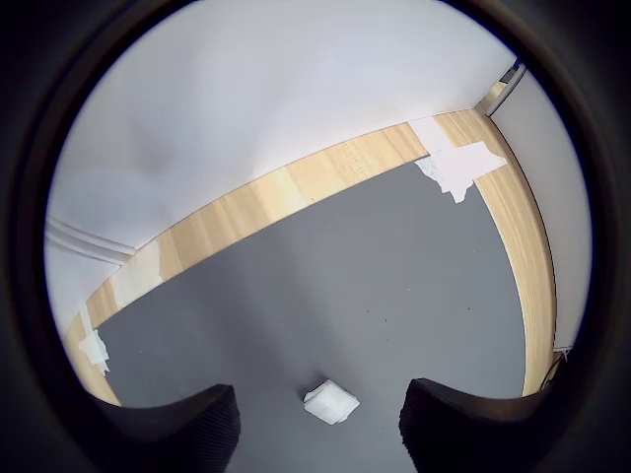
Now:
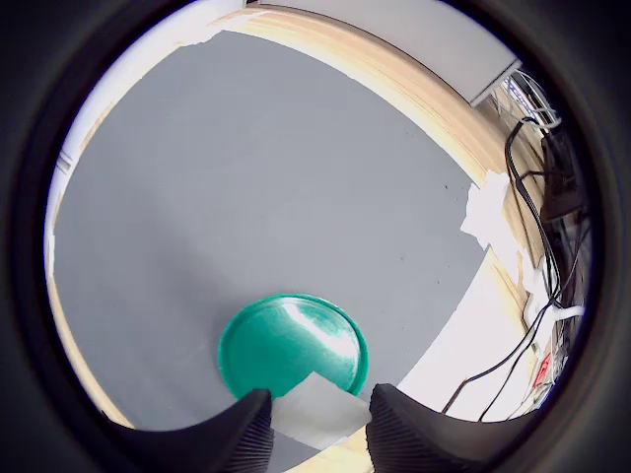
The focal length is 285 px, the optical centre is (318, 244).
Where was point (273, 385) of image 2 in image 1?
out of view
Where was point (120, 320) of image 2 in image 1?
out of view
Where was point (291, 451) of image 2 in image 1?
out of view
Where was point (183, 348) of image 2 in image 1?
out of view
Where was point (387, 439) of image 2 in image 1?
on the gripper
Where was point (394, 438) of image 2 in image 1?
on the gripper
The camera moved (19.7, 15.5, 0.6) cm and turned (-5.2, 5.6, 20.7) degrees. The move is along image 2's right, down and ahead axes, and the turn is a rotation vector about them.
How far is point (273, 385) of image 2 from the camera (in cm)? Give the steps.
Same point in image 1: out of view, so can't triangulate
Depth by eye ≈ 14.1 cm
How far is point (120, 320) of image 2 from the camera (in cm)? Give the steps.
Same point in image 1: out of view, so can't triangulate
Depth by eye ≈ 13.5 cm
